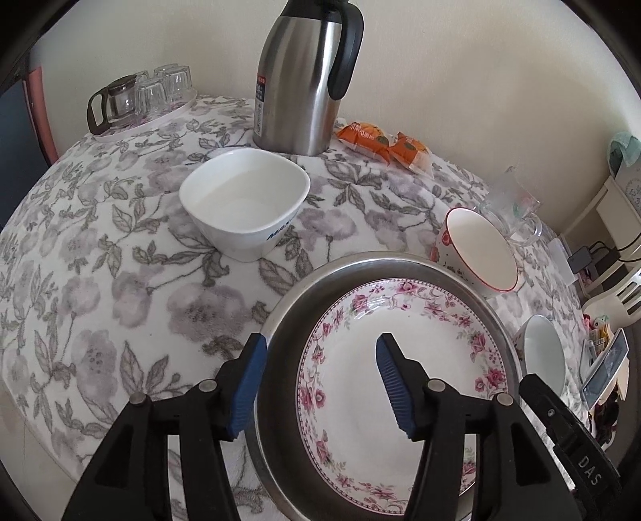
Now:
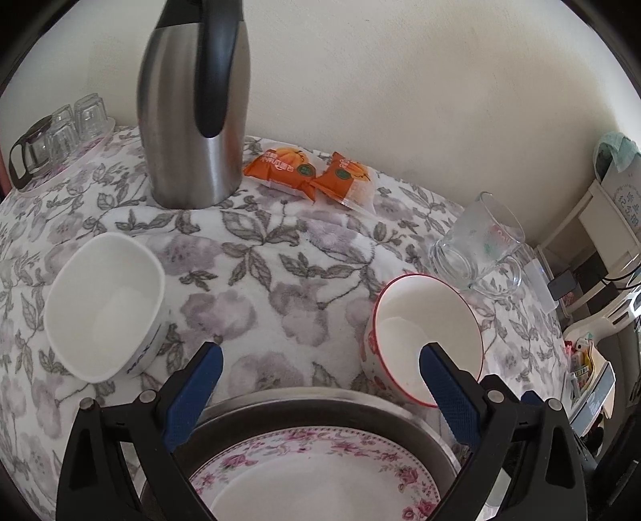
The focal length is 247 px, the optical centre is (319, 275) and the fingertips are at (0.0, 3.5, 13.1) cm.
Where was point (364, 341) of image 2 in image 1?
[437, 246]
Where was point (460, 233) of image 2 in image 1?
[495, 195]
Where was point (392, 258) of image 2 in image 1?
[447, 208]
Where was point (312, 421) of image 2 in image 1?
[415, 276]
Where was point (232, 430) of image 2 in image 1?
[360, 275]
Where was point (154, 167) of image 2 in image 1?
[270, 117]
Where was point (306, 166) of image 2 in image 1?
[382, 137]
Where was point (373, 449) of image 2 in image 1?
[453, 312]
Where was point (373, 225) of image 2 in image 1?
[432, 185]
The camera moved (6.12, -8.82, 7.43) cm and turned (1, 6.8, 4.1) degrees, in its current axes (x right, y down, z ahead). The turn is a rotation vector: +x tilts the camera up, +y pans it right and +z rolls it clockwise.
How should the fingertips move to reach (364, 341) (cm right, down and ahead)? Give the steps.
Same point in image 1: (437, 246)
Lens distortion: too large to triangulate
Estimated depth ≈ 18.9 cm
Right of the camera ≈ 3.6 cm
Down from the camera ≈ 5.2 cm
From the fingertips = (right, down, depth) − fingertips = (3.6, 5.2, 18.9) − (0.0, 3.5, 13.1) = (3.6, 1.7, 5.8) cm
Is that point where the fingertips would close? no
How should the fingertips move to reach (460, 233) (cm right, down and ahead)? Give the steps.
Same point in image 1: (495, 195)
Lens distortion: too large to triangulate
Estimated depth ≈ 25.1 cm
Right of the camera ≈ 16.4 cm
Down from the camera ≈ -4.9 cm
From the fingertips = (right, down, depth) − fingertips = (16.4, -4.9, 25.1) − (0.0, 3.5, 13.1) = (16.4, -8.4, 12.0) cm
Is that point where the fingertips would close? no
